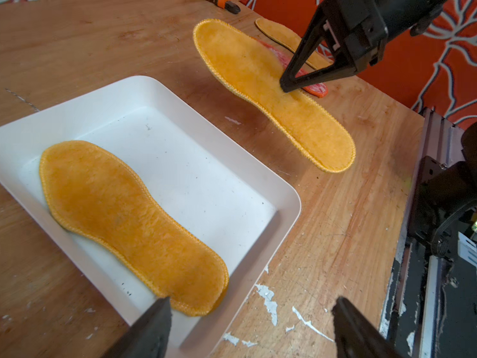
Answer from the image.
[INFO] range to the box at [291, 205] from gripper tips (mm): 165
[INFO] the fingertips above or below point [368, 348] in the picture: above
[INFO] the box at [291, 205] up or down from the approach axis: down
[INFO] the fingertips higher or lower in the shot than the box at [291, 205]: lower
